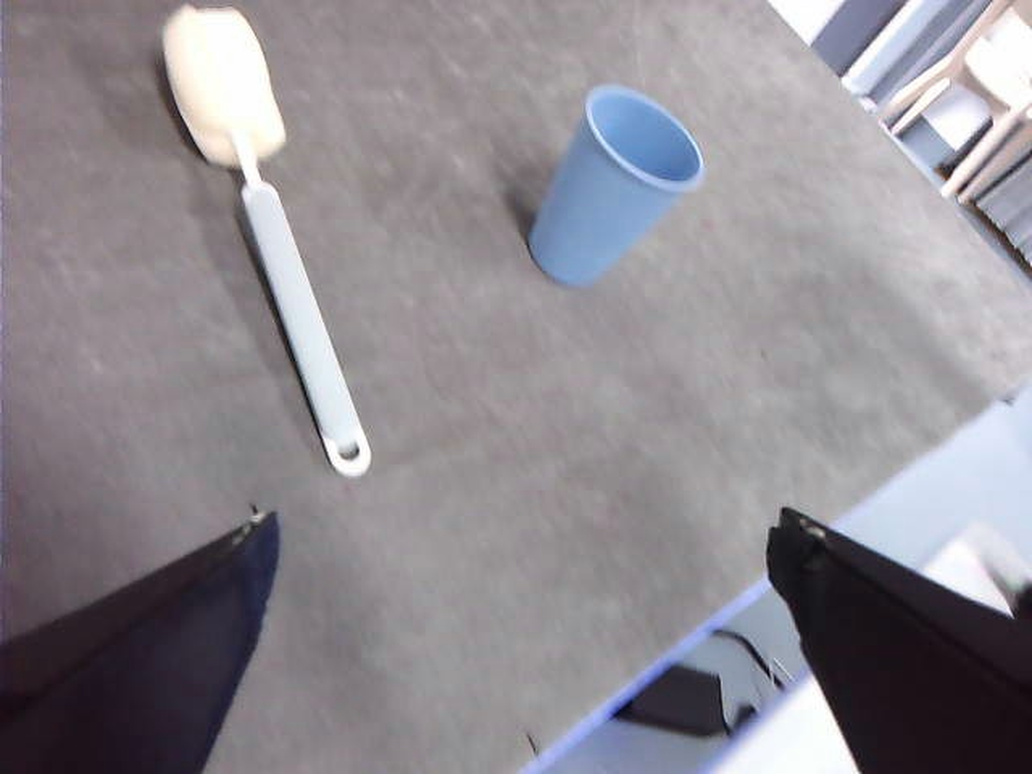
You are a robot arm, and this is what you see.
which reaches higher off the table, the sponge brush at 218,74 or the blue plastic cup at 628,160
The blue plastic cup

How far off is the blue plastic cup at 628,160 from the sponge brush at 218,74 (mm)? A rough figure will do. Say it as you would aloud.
Two hundred fifty-six millimetres

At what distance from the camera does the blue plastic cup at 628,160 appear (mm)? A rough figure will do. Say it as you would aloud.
Four hundred ninety-nine millimetres

